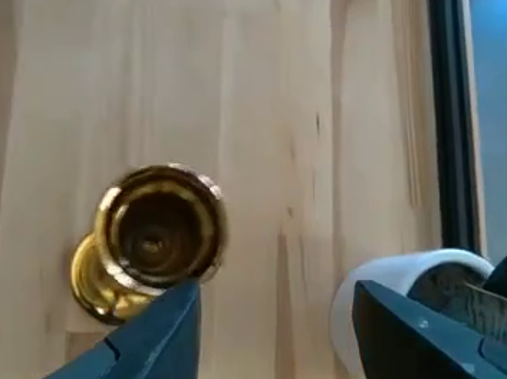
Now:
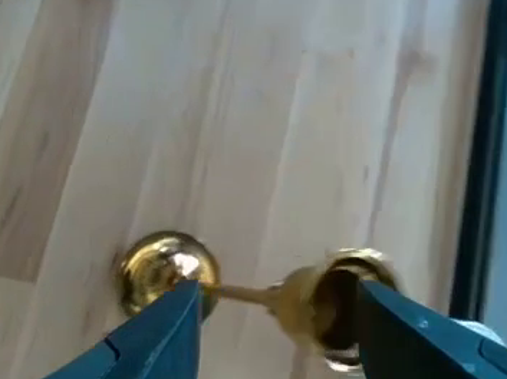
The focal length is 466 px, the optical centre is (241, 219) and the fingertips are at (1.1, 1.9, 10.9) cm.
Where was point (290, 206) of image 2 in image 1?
[239, 172]
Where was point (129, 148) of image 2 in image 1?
[60, 148]
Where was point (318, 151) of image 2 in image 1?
[259, 111]
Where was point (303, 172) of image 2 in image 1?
[247, 136]
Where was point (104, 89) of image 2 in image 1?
[21, 100]
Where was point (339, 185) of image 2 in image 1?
[290, 142]
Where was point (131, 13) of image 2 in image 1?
[38, 25]
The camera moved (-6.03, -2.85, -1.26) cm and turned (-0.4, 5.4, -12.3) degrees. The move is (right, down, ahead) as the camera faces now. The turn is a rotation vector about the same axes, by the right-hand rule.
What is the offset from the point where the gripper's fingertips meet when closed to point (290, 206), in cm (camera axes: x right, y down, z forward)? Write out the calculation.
In image 1: (239, 172)
Lens distortion: small
Without the rotation = (239, 172) rotated by (0.4, -5.4, 12.3) degrees = (206, 164)
Disparity in x = 206 - 290 = -84 px
Pixels from centre = 206 - 241 = -35 px
Depth = (focal length * move right - pixels from centre * move ahead) / disparity = (466 * (-6.03) - (-35) * (-1.26)) / (-84) = (-2809.98 - 44.1) / (-84) = -2854.08 / (-84) = 34.0 cm
Right of the camera = (x - centre x) * depth / focal length = (290 - 241) * 34.0 / 466 = 3.6 cm
Down from the camera = (y - centre y) * depth / focal length = (206 - 219) * 34.0 / 466 = -0.9 cm
Offset = (right, down, depth) - fingertips = (3.6, -0.9, 34.0) - (1.1, 1.9, 10.9) = (2.5, -2.8, 23.1) cm
Would closing now pinch that exact spot? no
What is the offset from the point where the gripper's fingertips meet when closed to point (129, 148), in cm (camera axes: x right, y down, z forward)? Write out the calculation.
In image 1: (60, 148)
Lens distortion: small
Without the rotation = (60, 148) rotated by (0.4, -5.4, 12.3) degrees = (28, 98)
Disparity in x = 28 - 129 = -101 px
Pixels from centre = 28 - 241 = -213 px
Depth = (focal length * move right - pixels from centre * move ahead) / disparity = (466 * (-6.03) - (-213) * (-1.26)) / (-101) = (-2809.98 - 268.38) / (-101) = -3078.36 / (-101) = 30.5 cm
Right of the camera = (x - centre x) * depth / focal length = (129 - 241) * 30.5 / 466 = -7.3 cm
Down from the camera = (y - centre y) * depth / focal length = (148 - 219) * 30.5 / 466 = -4.6 cm
Offset = (right, down, depth) - fingertips = (-7.3, -4.6, 30.5) - (1.1, 1.9, 10.9) = (-8.4, -6.5, 19.6) cm
Would closing now pinch that exact spot? no
